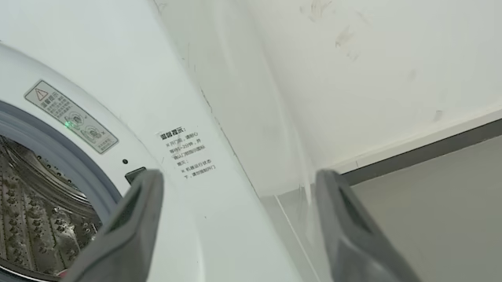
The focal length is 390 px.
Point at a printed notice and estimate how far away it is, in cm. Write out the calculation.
Pixel: (44, 95)
Endpoints: (32, 87), (112, 146)
Size in pixels = √((112 - 32)² + (146 - 87)²) = 99 px
Real size ≈ 8.3 cm
Distance from the camera = focal length · real size / size in pixels = 390 · 8.3 / 99 = 32.7 cm
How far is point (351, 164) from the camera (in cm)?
100.4
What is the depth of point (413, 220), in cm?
82.8
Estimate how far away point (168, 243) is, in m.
0.40
